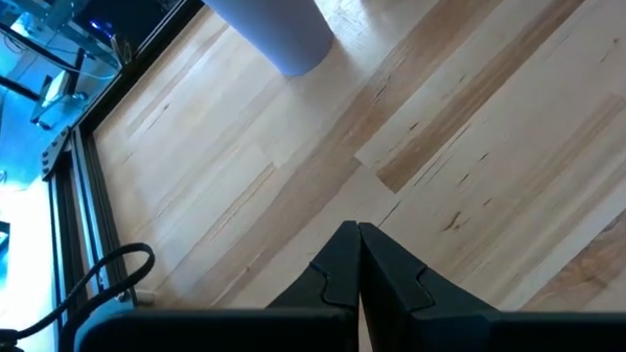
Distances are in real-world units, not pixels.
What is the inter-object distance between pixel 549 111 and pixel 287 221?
0.570 feet

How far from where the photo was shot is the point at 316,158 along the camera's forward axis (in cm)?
25.2

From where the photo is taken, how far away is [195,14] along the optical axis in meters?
0.463

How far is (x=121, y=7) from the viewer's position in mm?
2248

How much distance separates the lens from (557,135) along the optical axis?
17.3 cm

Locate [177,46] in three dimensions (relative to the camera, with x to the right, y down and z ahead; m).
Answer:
(-0.179, -0.171, 0.452)

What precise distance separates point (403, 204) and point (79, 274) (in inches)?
12.74

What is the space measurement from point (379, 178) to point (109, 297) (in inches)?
8.92

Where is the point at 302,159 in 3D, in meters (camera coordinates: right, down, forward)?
(-0.008, -0.013, 0.259)

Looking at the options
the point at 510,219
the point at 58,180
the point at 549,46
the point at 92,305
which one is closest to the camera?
the point at 510,219

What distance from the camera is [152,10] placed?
2350 mm

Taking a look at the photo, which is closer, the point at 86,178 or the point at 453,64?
the point at 453,64

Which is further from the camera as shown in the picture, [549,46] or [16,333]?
[16,333]

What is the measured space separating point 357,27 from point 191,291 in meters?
0.253

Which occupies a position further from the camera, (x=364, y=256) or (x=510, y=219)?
(x=510, y=219)

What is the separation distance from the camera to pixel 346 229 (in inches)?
3.63

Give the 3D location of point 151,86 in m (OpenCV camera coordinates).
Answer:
(-0.210, -0.117, 0.445)

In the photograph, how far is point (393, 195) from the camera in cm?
20.8

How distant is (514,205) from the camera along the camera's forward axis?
170mm

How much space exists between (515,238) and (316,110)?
0.554 feet

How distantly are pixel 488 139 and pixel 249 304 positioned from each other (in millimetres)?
185

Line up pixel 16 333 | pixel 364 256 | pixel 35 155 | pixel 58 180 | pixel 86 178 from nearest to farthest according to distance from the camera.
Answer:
pixel 364 256 < pixel 16 333 < pixel 86 178 < pixel 58 180 < pixel 35 155

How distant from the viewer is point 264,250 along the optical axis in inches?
9.55
